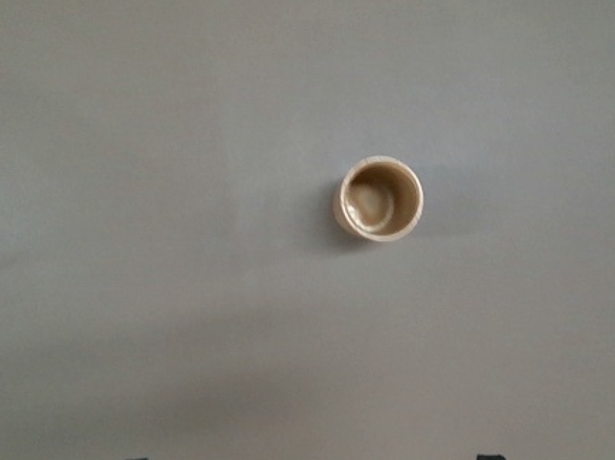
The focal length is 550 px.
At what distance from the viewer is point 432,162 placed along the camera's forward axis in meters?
0.653

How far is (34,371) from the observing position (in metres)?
0.660

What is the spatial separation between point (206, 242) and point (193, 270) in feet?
0.121

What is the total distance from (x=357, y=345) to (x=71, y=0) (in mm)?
512

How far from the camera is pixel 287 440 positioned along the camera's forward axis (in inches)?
25.96

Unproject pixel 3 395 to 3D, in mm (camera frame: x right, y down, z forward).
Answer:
(-357, 195, 661)

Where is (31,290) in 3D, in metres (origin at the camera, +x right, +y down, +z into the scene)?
(-0.319, 0.071, 0.659)

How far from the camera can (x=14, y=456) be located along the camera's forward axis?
662 millimetres

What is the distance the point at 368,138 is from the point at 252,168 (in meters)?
0.141

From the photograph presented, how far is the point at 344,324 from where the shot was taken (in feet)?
2.155

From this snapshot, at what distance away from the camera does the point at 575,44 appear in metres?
0.649

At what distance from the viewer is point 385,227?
62.0cm

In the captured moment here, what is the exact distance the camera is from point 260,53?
653 mm

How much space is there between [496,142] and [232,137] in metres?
0.313

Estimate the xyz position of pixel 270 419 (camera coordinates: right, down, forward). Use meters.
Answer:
(-0.045, 0.230, 0.659)

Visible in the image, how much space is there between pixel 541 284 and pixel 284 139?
0.358m

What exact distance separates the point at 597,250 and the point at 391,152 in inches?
11.17

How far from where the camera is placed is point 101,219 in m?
0.657
